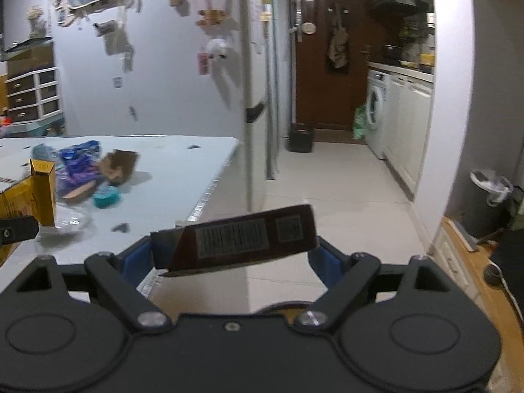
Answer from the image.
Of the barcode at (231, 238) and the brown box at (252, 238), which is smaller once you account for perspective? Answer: the barcode
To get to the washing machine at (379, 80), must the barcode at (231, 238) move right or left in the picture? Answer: right
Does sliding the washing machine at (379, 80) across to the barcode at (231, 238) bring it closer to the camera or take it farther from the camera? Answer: closer
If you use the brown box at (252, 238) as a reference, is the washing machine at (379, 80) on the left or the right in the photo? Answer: right
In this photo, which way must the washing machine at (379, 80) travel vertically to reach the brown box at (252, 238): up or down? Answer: down
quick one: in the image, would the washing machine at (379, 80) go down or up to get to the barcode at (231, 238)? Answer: down
